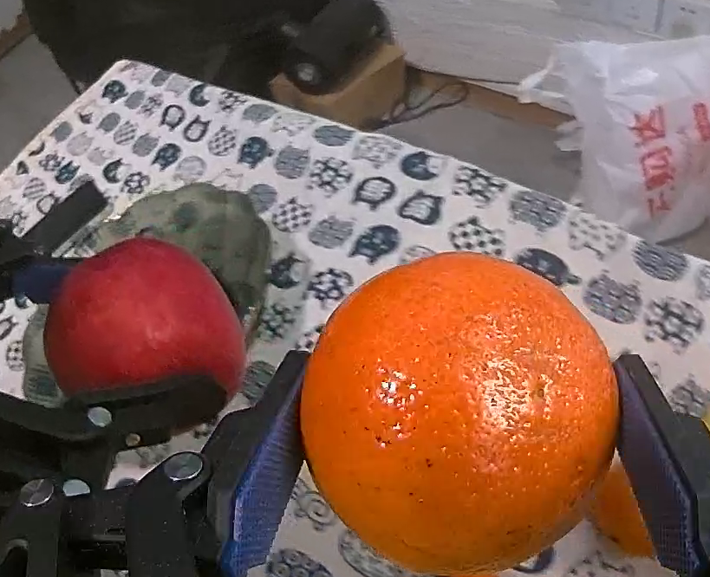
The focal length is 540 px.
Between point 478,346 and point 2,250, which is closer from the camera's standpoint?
point 478,346

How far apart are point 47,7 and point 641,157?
41.26 inches

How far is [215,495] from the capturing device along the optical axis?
7.6 cm

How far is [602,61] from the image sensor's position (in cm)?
63.5

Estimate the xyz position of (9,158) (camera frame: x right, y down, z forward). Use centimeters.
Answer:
(-118.8, -38.2, 149.0)

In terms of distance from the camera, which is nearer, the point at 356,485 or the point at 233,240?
the point at 356,485

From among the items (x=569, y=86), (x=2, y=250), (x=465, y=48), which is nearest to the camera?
(x=2, y=250)

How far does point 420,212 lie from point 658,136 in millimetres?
454

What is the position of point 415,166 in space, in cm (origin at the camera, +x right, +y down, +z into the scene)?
(4.8, -9.9, 42.6)

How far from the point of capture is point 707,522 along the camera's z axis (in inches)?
2.29

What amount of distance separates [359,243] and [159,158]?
30.0 cm

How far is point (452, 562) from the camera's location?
0.286ft

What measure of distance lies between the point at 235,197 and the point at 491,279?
35.8 centimetres

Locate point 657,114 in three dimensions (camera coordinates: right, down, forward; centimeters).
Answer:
(40.3, -23.2, 61.0)

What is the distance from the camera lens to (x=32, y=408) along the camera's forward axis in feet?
0.414

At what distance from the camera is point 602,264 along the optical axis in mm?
347

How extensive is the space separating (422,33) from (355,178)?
68.4 cm

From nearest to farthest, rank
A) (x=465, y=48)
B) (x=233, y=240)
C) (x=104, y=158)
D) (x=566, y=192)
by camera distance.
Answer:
(x=233, y=240) → (x=104, y=158) → (x=566, y=192) → (x=465, y=48)

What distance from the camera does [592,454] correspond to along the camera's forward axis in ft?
0.282

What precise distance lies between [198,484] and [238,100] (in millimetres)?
532

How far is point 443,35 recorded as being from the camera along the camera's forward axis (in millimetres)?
949

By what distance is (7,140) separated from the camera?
156.2 centimetres

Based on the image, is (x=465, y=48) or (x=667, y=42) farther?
(x=465, y=48)
